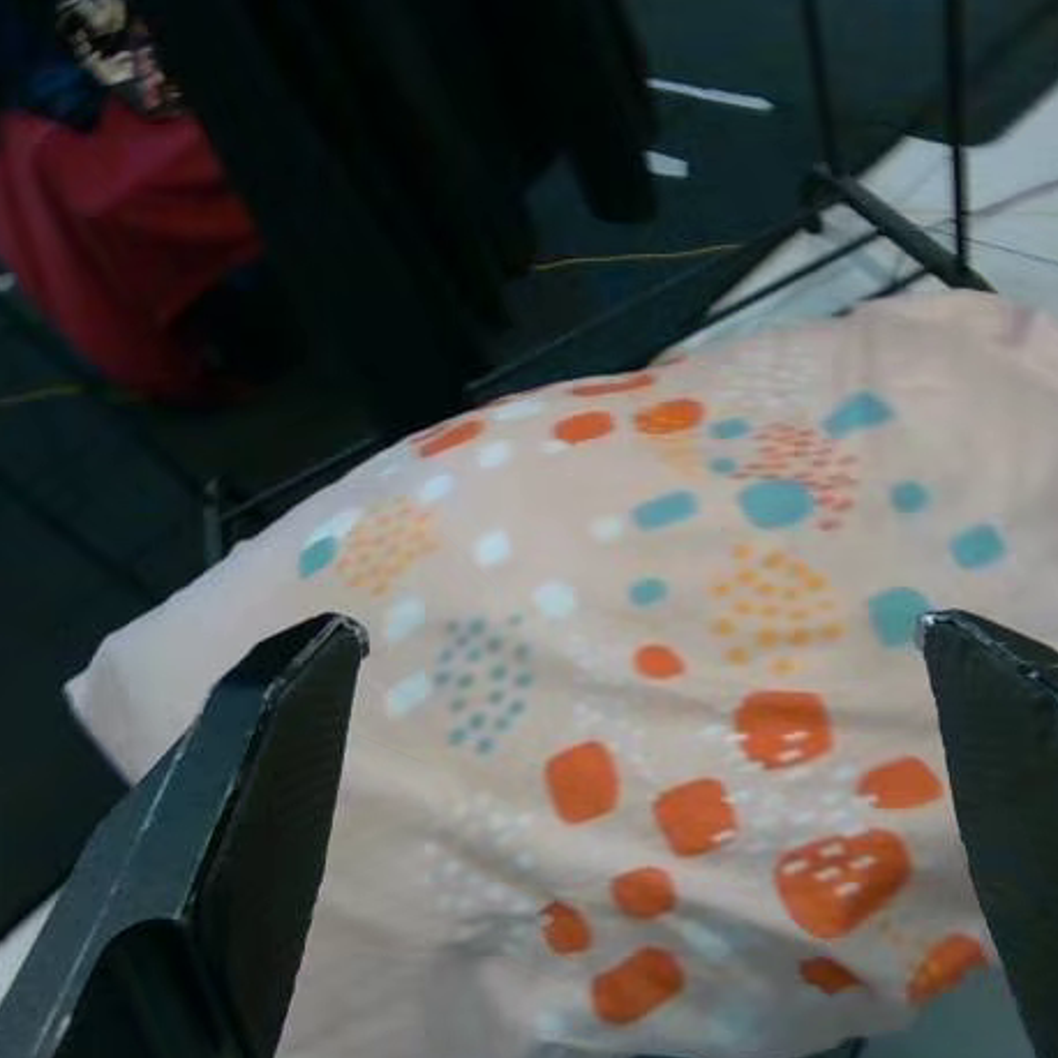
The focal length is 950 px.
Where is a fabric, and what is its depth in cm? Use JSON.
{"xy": [647, 814], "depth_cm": 37.3}
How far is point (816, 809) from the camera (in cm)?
35.7
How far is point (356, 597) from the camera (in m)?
0.476
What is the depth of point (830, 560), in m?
0.416
